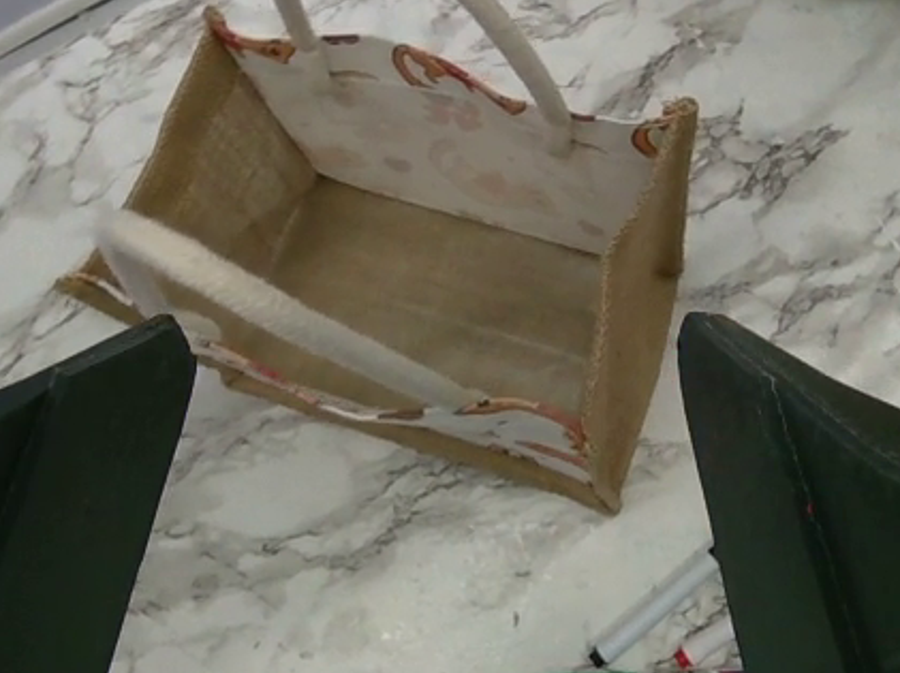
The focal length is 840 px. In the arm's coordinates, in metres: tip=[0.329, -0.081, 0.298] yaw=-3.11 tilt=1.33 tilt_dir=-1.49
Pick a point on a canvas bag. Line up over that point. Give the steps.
Canvas bag: pixel (411, 255)
Where the gripper would land: (562, 520)
Error right in the image ~ -0.076 m
Error up in the image ~ 0.140 m
Image right, in the arm's axes = (cos(yaw), sin(yaw)) = (cos(-3.11), sin(-3.11)) = (-1.000, -0.032)
Image up, in the arm's axes = (-sin(yaw), cos(yaw)) = (0.032, -1.000)
Move = error right * image right + error up * image up = -0.076 * (-1.000, -0.032) + 0.140 * (0.032, -1.000) = (0.080, -0.138) m
Target = tip + move = (0.329, -0.081) + (0.080, -0.138) = (0.409, -0.219) m
Distance to move = sqrt(0.080**2 + (-0.138)**2) = 0.160 m
Lined up before the move (within 0.02 m)? 0.160 >= 0.02, so no
